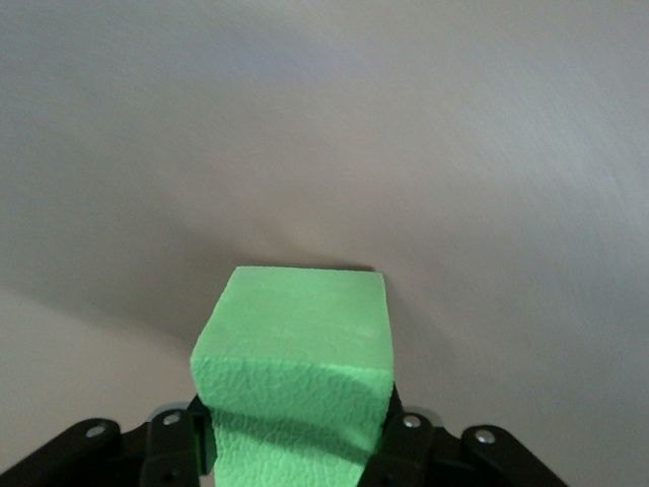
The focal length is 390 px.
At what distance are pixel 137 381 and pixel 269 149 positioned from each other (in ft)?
0.44

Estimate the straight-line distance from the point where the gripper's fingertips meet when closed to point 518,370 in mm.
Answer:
97

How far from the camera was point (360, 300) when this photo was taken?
13.6 centimetres

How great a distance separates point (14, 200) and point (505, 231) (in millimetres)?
203

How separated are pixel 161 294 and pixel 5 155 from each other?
83mm

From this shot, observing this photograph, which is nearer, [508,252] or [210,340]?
[210,340]

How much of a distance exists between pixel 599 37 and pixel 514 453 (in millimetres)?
132

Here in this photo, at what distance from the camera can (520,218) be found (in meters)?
0.15

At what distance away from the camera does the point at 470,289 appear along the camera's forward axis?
0.536 ft

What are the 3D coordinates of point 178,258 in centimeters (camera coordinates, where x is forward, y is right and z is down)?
(16.8, -6.4, 0.4)

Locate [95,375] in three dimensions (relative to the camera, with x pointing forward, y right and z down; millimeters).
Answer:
(195, -116, 64)

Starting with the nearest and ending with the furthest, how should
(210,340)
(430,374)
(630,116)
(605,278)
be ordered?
1. (210,340)
2. (630,116)
3. (605,278)
4. (430,374)

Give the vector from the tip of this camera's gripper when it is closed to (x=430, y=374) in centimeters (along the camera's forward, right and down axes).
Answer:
(1.5, 5.7, -0.4)

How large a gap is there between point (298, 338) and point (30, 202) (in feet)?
0.44

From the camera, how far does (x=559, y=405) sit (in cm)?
18.0

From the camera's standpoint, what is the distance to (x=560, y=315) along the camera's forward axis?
0.538 feet

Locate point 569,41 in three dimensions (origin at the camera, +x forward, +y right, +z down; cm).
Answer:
(12.9, 8.0, -6.9)

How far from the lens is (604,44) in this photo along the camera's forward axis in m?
0.13

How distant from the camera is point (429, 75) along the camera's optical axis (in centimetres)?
13.6

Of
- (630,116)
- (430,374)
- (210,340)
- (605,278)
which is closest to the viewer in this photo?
(210,340)

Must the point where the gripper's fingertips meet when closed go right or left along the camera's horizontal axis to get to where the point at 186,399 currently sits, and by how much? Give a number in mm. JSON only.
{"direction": "left", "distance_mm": 61}

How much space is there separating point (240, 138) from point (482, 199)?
0.311 ft

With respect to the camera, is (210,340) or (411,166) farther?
(411,166)

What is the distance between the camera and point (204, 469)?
0.12 metres

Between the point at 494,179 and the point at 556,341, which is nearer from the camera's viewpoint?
the point at 494,179

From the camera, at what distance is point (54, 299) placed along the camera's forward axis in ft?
0.59

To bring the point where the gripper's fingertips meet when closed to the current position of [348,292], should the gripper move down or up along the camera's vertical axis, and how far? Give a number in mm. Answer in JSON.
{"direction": "up", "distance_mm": 46}
